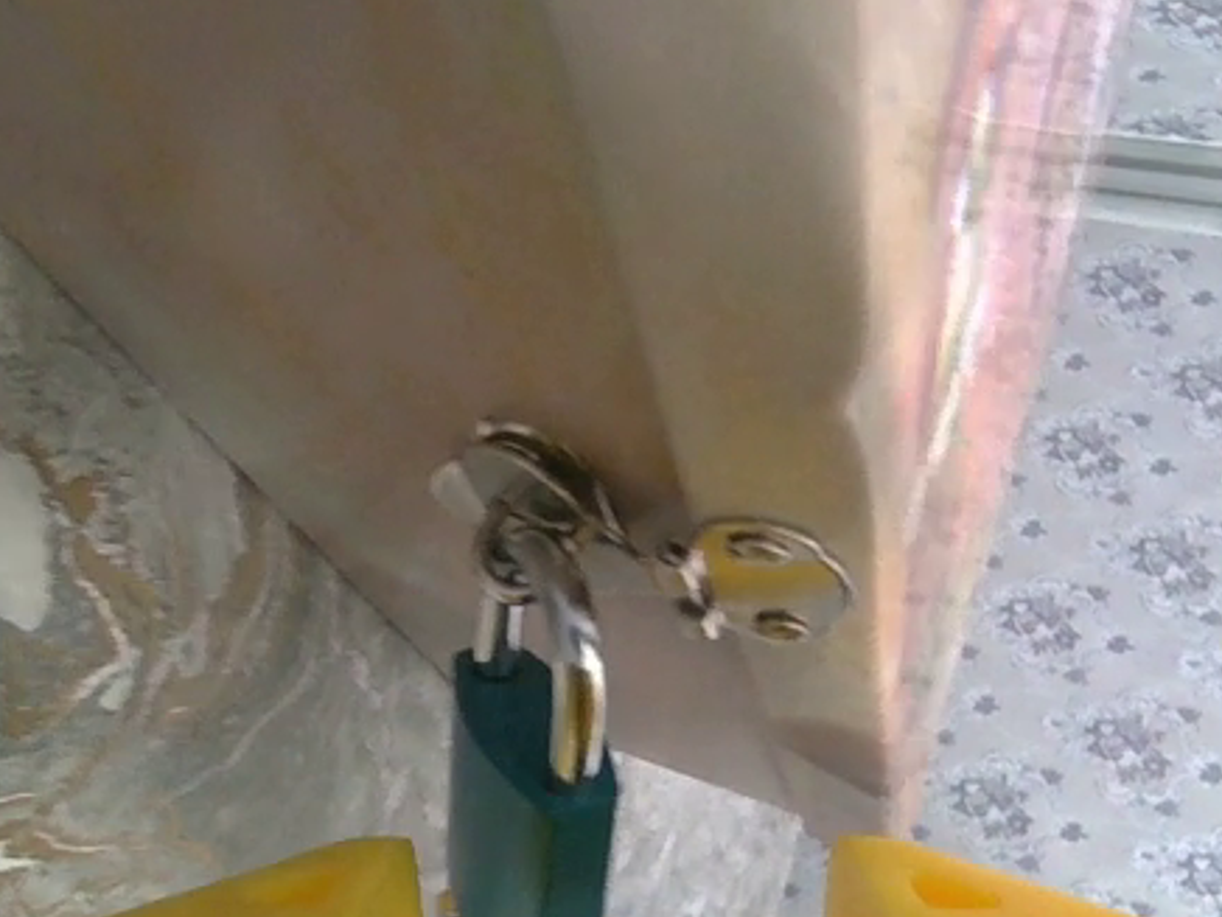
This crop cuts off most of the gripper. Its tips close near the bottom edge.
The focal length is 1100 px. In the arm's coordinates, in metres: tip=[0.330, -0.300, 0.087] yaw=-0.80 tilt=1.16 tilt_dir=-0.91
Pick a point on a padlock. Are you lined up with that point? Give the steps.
Padlock: pixel (531, 834)
Going straight down, the gripper lands at: (522, 861)
Error right in the picture ≈ -0.002 m
Error up in the picture ≈ 0.008 m
Picture right, in the arm's axes = (cos(yaw), sin(yaw)) = (cos(-0.80), sin(-0.80)) = (0.697, -0.717)
Picture up, in the arm's axes = (-sin(yaw), cos(yaw)) = (0.717, 0.697)
Move = error right × picture right + error up × picture up = -0.002 × (0.697, -0.717) + 0.008 × (0.717, 0.697) = (0.004, 0.007) m
New position = tip + move = (0.330, -0.300) + (0.004, 0.007) = (0.334, -0.293) m
Length of the move = √(0.004² + 0.007²) = 0.008 m
Lined up (within 0.02 m)? 0.008 < 0.02, so yes
